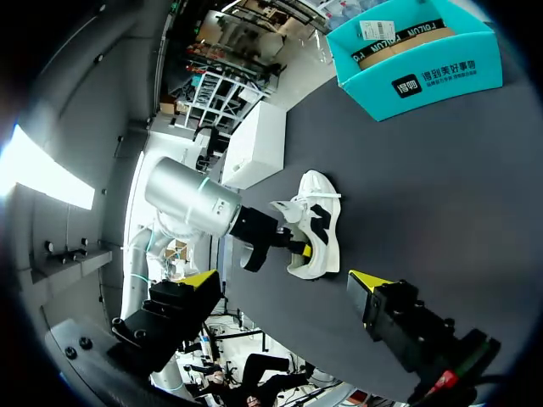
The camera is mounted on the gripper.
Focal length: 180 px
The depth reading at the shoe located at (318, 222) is 406 mm.
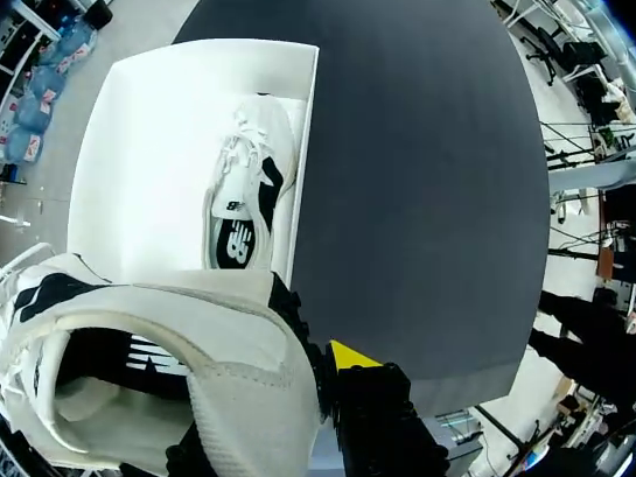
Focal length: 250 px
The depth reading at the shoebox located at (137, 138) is 328 mm.
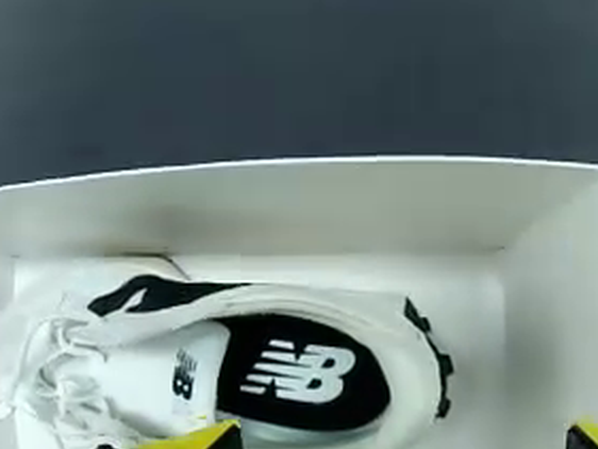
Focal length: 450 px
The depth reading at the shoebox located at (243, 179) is 154 mm.
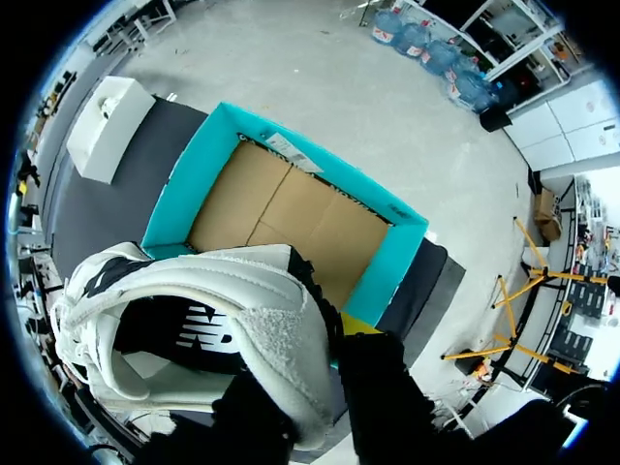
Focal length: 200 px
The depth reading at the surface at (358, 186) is 329 mm.
